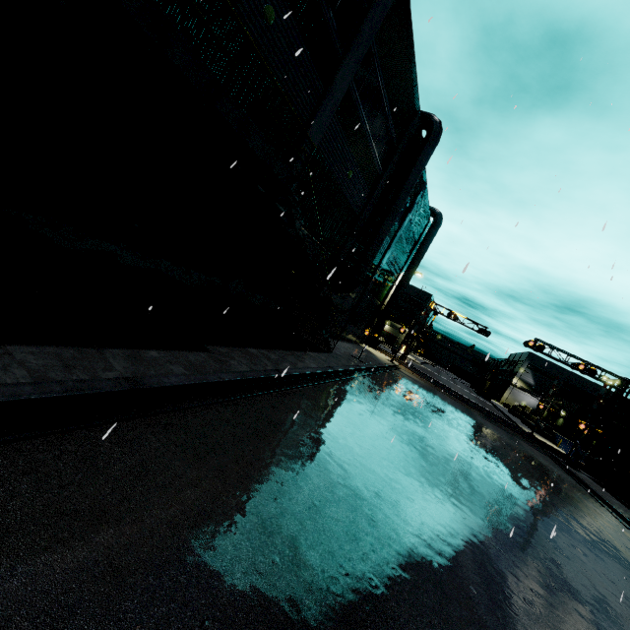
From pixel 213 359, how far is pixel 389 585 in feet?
18.7

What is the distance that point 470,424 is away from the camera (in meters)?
21.7

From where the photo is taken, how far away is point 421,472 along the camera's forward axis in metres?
8.70

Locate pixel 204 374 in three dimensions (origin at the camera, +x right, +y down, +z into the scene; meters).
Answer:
(-2.38, 1.28, 6.77)

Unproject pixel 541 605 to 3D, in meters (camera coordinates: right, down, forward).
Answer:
(4.06, 5.20, 5.63)

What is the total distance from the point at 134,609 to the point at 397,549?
13.0 feet

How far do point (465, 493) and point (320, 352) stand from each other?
30.1 ft

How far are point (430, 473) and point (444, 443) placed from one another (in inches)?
186

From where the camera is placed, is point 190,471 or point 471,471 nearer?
point 190,471

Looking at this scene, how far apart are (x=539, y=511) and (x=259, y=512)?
38.3ft

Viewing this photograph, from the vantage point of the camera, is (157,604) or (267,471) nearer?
(157,604)

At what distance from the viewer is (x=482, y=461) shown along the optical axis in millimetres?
13641

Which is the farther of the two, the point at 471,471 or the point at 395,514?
the point at 471,471

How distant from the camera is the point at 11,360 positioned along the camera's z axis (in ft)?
13.7

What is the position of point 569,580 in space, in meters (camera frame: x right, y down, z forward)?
(5.77, 6.02, 7.14)

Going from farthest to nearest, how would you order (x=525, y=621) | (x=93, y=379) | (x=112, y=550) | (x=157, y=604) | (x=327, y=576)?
(x=525, y=621)
(x=93, y=379)
(x=327, y=576)
(x=112, y=550)
(x=157, y=604)

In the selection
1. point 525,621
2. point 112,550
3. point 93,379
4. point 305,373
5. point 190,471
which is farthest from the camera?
point 305,373

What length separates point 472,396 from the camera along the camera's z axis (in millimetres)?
53781

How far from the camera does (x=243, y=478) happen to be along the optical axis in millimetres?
4754

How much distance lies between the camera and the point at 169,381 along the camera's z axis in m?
5.75

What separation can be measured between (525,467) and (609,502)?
6963mm

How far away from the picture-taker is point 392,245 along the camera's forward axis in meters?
26.6

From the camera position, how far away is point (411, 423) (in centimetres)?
1345
